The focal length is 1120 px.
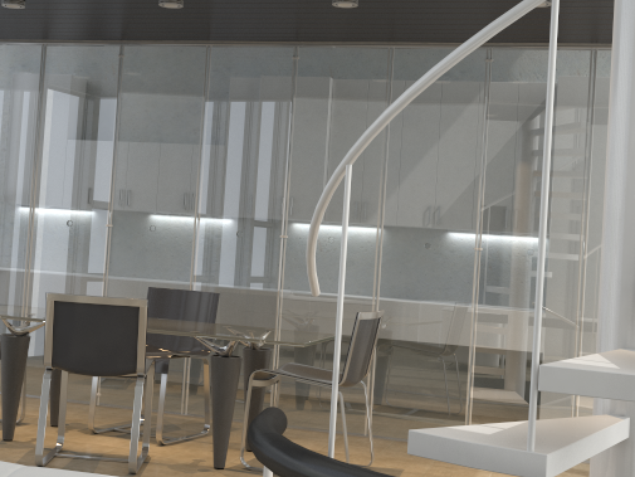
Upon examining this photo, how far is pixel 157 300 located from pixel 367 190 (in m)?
1.63

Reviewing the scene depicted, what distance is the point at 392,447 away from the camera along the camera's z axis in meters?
7.38

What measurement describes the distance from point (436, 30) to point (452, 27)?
0.16 metres

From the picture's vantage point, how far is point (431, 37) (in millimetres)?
7411

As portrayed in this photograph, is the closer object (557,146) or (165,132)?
(557,146)

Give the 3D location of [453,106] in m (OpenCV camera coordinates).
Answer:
(0.91, -0.89, 7.61)

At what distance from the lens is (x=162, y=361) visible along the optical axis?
22.1 ft

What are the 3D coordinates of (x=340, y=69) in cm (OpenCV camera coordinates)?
(16, -118, 780)

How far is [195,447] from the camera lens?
6777 millimetres

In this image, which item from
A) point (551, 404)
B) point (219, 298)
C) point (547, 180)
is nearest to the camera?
point (547, 180)

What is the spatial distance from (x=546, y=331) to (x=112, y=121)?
340cm

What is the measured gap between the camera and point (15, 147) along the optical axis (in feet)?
27.4

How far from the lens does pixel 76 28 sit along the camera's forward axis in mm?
7716

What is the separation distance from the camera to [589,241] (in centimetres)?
743

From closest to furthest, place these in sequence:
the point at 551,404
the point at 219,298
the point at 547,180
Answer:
the point at 547,180 < the point at 551,404 < the point at 219,298

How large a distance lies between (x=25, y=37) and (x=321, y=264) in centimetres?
280

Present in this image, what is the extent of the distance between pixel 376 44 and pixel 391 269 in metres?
1.55

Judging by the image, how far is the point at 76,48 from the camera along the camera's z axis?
27.1 ft

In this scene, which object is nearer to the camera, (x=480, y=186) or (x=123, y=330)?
(x=123, y=330)

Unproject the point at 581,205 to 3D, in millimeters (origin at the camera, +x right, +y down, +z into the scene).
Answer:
(1710, -217, 7451)

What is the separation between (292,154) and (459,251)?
133 cm

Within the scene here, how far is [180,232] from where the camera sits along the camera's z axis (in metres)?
8.04

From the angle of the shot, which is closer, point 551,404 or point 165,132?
point 551,404
